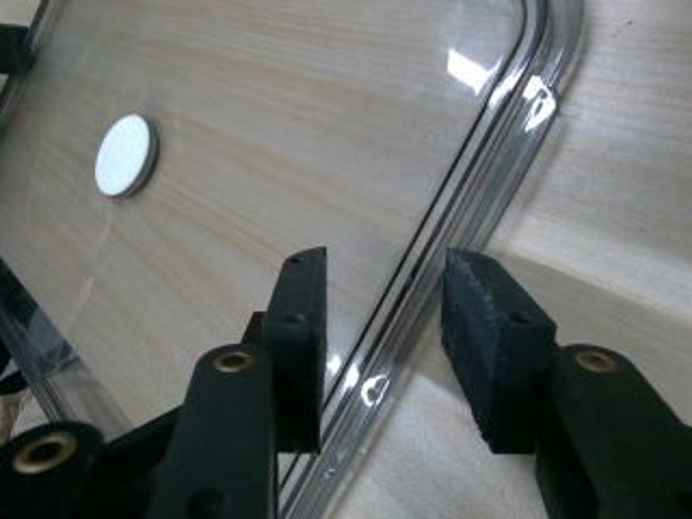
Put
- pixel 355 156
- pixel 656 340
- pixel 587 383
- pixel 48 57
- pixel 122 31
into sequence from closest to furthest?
1. pixel 587 383
2. pixel 656 340
3. pixel 355 156
4. pixel 122 31
5. pixel 48 57

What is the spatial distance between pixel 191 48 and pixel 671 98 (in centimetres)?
17.2

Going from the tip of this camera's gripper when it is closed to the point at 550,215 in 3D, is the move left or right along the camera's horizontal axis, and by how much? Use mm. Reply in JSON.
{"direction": "right", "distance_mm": 36}

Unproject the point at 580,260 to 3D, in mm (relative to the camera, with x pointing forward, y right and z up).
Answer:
(98, 49, 0)

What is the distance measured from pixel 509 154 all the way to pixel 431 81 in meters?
0.032

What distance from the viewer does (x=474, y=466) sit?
0.100 m

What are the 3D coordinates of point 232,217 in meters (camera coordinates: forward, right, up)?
(0.158, -0.038, 0.014)

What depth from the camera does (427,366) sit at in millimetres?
111

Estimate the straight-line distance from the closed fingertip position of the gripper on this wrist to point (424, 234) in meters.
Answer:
0.018

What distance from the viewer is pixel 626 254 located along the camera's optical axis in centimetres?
9.4

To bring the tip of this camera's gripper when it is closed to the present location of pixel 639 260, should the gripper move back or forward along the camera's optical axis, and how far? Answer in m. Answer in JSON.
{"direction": "back", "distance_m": 0.020}

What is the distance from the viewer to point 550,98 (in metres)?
0.108

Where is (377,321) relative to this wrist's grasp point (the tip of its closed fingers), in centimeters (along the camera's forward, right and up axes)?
(0.8, -0.1, -0.9)

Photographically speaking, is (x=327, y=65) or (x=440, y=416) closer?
(x=440, y=416)

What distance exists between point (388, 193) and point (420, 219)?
0.50 inches

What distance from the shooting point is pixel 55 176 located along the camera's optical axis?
23.5cm

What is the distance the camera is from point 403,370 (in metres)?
0.114

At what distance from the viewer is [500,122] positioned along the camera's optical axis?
11.4 centimetres

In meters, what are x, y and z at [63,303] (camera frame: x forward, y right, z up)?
(0.203, -0.122, -0.019)

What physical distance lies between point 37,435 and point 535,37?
0.125m

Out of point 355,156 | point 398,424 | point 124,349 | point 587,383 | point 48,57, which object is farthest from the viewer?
point 48,57

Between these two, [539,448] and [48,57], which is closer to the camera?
[539,448]

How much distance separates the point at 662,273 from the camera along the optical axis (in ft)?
0.294

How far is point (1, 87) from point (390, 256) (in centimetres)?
31.8

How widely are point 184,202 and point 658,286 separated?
0.148 m

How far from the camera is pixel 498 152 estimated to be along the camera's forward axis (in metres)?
0.112

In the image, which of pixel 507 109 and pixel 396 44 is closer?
pixel 507 109
